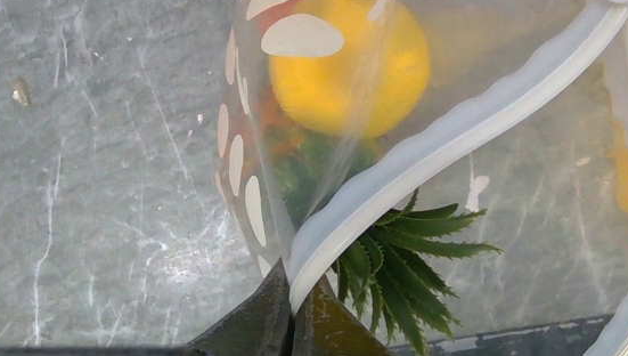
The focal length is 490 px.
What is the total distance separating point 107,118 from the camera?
0.36 metres

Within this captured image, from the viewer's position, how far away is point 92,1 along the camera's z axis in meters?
0.35

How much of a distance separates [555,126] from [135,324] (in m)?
0.37

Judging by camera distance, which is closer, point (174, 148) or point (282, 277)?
point (282, 277)

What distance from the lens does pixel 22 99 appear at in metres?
0.36

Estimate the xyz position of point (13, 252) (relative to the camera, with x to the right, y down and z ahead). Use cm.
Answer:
(-23.9, 6.0, 39.0)

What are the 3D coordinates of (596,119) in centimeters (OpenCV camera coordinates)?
(20.8, -4.3, 35.9)

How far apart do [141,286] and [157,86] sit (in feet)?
0.53

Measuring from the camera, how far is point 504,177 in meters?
0.37

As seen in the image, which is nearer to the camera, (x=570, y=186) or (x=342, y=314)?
(x=342, y=314)

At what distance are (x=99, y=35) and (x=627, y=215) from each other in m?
0.41

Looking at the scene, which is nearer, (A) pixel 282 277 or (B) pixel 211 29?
(A) pixel 282 277

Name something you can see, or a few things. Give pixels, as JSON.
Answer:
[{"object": "zipper", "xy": [457, 129]}, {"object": "pineapple", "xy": [404, 260]}, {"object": "yellow round fruit", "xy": [348, 59]}]

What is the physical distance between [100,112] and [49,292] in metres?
0.16

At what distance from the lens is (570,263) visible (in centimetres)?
38.5

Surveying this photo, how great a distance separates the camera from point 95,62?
35.5cm

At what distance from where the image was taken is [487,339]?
1.315 feet

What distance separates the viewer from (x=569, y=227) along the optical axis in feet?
1.24
